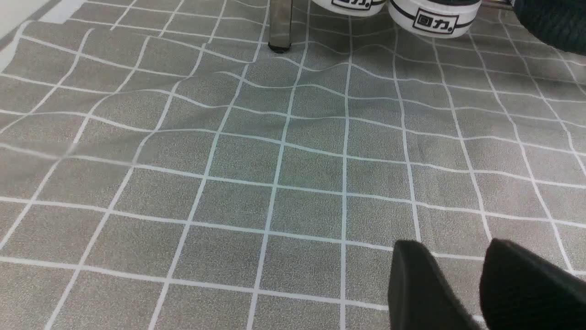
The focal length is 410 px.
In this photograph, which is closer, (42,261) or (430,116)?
(42,261)

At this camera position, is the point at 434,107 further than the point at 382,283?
Yes

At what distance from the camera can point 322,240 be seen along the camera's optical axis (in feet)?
0.84

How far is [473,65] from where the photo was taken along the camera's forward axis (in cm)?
42.2

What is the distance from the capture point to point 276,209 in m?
0.27

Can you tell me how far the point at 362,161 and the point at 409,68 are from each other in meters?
0.15

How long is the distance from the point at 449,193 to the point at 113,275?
222 millimetres

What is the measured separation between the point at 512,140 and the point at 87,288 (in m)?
0.33

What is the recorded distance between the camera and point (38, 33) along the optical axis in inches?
15.20

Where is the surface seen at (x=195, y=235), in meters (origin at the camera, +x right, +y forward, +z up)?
(-0.060, 0.250, -0.039)

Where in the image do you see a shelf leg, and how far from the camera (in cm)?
(280, 25), 38.9 cm

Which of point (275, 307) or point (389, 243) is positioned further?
point (389, 243)

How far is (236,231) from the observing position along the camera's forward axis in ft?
0.83

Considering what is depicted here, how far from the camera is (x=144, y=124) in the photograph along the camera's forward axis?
314 millimetres

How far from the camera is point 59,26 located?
0.40 meters

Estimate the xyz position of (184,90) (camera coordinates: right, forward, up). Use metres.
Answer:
(-0.093, 0.346, 0.067)

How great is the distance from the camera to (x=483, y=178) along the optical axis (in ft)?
1.00

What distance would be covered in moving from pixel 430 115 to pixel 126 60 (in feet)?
0.89
